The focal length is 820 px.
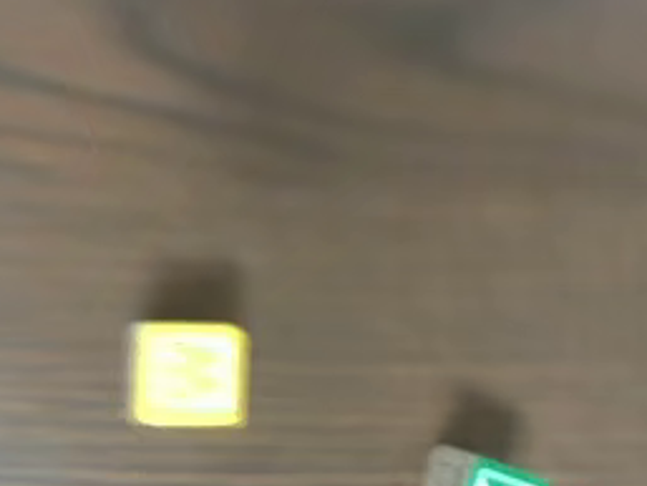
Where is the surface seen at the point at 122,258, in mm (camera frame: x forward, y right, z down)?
(267, -68, 5)

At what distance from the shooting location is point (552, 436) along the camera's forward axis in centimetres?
30.7

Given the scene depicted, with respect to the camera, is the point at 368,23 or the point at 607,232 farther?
the point at 607,232

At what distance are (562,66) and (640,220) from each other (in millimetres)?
66

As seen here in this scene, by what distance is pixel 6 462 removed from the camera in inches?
9.79

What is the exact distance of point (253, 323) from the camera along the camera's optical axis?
0.278 metres

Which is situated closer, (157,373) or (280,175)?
(157,373)

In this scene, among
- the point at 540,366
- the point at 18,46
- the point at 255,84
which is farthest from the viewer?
the point at 540,366

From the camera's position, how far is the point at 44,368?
25.5 cm

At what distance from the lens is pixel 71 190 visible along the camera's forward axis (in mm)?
264

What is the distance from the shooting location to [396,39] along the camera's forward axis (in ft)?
1.001

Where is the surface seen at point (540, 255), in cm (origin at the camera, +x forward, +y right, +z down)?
(31.3, 7.9, 0.5)

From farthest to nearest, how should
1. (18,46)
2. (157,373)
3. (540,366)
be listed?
(540,366) > (18,46) > (157,373)

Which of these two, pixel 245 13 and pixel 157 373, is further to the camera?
pixel 245 13

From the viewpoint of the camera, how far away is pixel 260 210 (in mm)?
283

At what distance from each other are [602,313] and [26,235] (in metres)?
0.212

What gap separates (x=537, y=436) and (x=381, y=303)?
0.253 feet

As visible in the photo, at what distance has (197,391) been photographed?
24.0cm

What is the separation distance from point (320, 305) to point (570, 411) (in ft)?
0.338

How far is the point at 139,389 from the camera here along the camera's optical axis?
262 mm

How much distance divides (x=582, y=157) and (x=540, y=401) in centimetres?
9.3

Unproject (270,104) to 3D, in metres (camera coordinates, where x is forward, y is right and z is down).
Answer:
(0.288, -0.019, -0.048)

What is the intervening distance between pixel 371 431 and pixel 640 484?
0.358 feet
